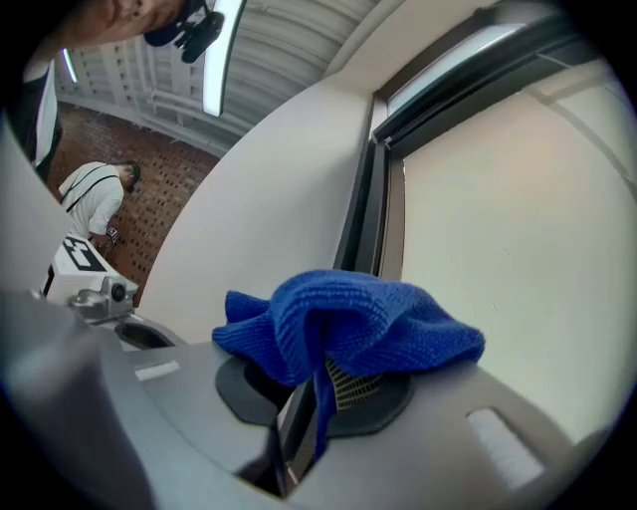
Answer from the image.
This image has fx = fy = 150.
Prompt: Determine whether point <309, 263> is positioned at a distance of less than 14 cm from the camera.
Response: no

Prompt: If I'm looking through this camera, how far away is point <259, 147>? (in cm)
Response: 26.6 cm

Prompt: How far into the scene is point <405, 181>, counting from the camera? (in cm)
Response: 33.8 cm

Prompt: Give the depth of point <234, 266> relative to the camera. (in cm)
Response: 21.7 cm

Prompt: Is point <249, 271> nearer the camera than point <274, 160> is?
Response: yes

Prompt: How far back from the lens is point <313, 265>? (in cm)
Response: 28.0 cm

